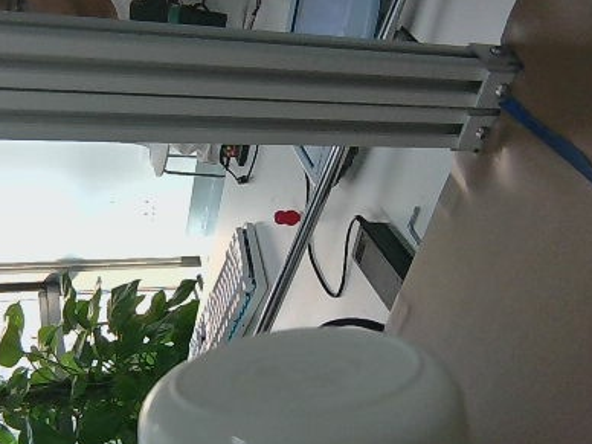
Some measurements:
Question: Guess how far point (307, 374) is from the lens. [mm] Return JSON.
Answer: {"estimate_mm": 126}

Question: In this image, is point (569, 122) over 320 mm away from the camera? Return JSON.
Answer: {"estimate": true}

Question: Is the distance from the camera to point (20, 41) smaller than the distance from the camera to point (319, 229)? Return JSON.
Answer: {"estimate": true}

